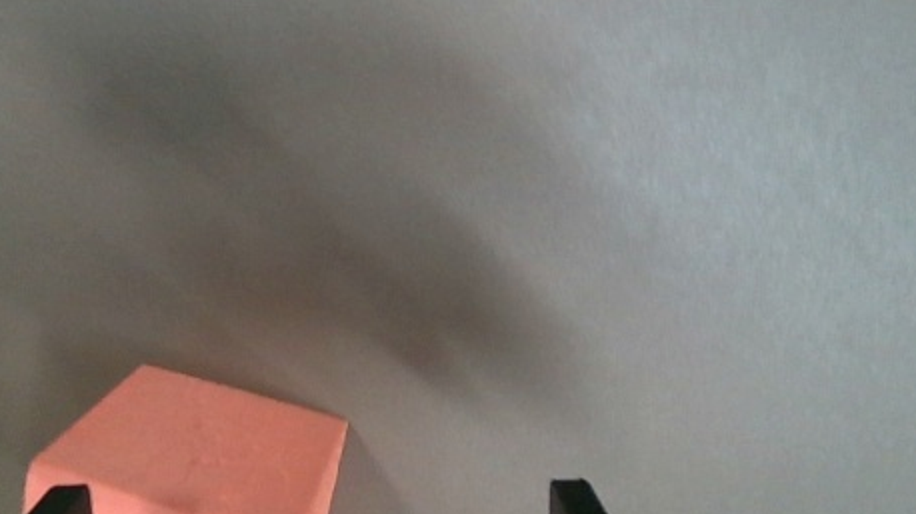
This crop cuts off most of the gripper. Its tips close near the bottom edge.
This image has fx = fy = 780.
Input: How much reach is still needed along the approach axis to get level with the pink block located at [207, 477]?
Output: 0.5 in.
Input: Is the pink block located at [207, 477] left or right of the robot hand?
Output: Left.
